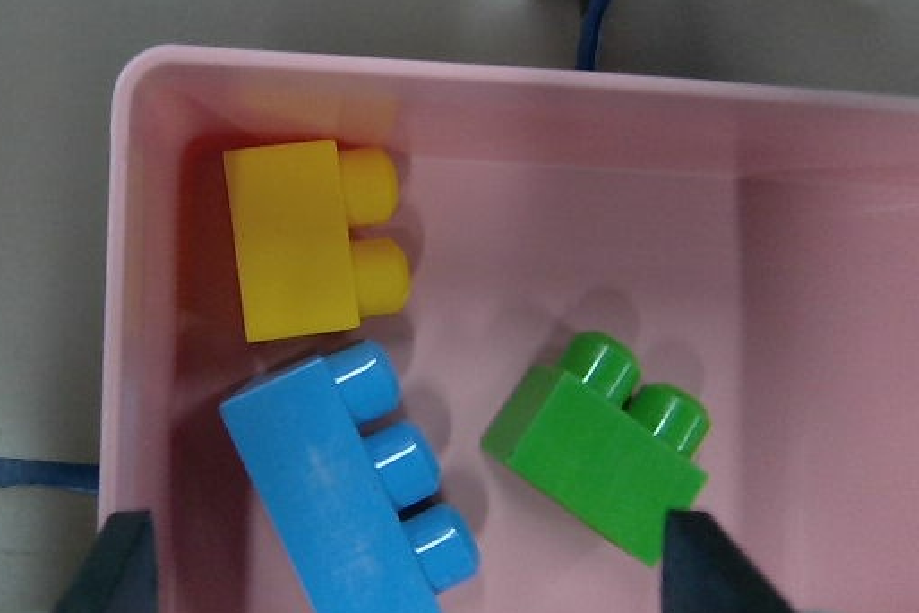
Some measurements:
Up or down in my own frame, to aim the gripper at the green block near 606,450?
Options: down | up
down
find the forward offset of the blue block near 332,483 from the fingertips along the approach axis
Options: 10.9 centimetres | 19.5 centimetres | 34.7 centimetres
10.9 centimetres
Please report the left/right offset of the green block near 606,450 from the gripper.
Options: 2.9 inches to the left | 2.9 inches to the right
2.9 inches to the right
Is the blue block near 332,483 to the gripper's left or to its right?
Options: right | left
left
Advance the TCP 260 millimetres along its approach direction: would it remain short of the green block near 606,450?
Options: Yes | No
No
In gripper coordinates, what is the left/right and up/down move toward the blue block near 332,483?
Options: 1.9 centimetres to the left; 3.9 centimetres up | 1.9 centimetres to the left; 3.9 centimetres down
1.9 centimetres to the left; 3.9 centimetres down
